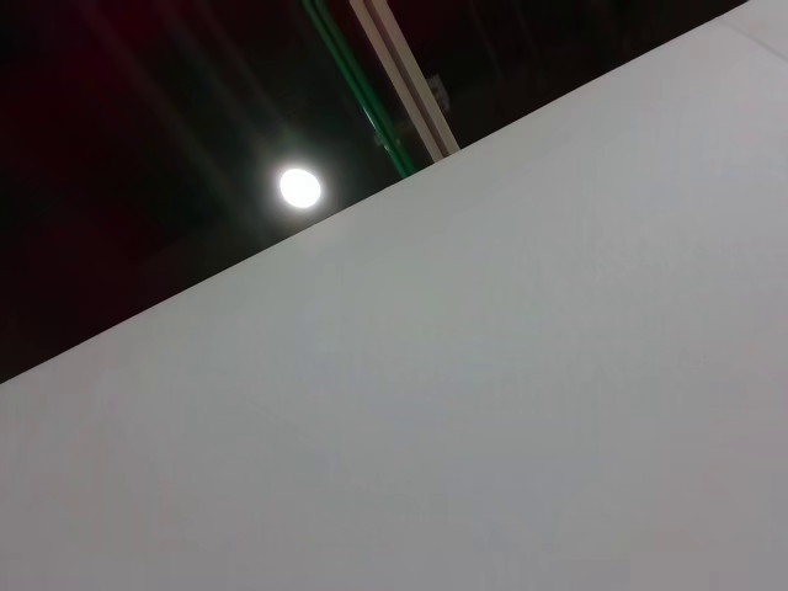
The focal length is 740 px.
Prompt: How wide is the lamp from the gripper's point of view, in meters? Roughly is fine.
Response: 0.2 meters

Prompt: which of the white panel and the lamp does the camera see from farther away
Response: the lamp

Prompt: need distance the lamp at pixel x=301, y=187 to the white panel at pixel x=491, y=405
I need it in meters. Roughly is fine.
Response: 3.2 meters

